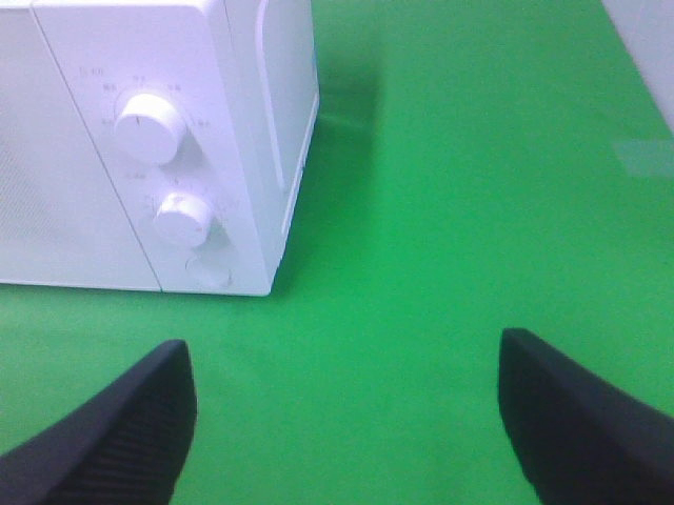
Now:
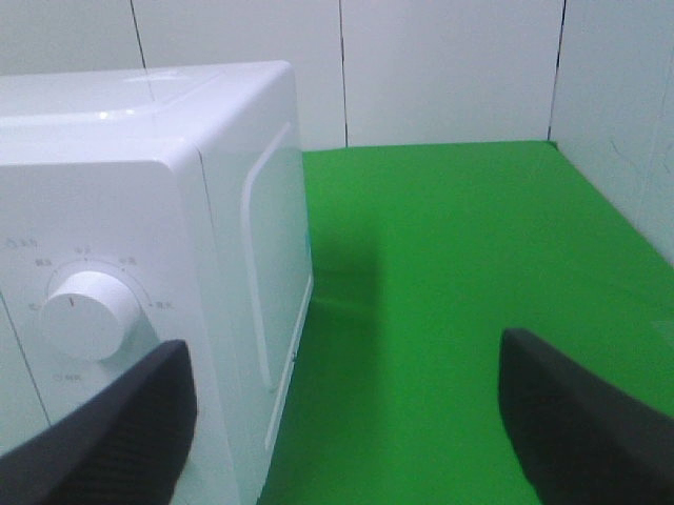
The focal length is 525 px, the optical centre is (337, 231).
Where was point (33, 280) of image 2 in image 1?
[102, 101]
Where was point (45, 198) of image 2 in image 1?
[106, 36]
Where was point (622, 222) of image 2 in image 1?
[618, 43]
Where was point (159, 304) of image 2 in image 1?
[200, 123]
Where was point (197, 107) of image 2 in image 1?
out of view
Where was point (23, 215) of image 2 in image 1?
[90, 49]
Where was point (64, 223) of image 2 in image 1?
[123, 57]
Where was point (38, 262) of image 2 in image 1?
[105, 87]
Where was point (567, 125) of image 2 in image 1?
out of view
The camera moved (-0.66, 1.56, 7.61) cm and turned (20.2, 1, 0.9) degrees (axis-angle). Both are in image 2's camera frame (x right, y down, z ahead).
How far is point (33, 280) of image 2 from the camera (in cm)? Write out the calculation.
In image 1: (102, 101)
Lens distortion: small
Corrected for the turn = (102, 101) rotated by (-20.2, -1, -0.9) degrees = (96, 292)
Parallax in x = 96 - 33 = 63 px
Pixels from centre = 96 - 337 = -241 px
Depth = (focal length * move right - pixels from centre * move ahead) / parallax = (525 * (-0.66) - (-241) * 7.61) / 63 = (-346.5 - (-1834.01)) / 63 = 1487.51 / 63 = 23.6 cm
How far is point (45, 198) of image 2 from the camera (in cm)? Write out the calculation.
In image 1: (106, 36)
Lens distortion: small
Corrected for the turn = (106, 36) rotated by (-20.2, -1, -0.9) degrees = (108, 232)
Parallax in x = 108 - 45 = 63 px
Pixels from centre = 108 - 337 = -229 px
Depth = (focal length * move right - pixels from centre * move ahead) / parallax = (525 * (-0.66) - (-229) * 7.61) / 63 = (-346.5 - (-1742.69)) / 63 = 1396.19 / 63 = 22.2 cm
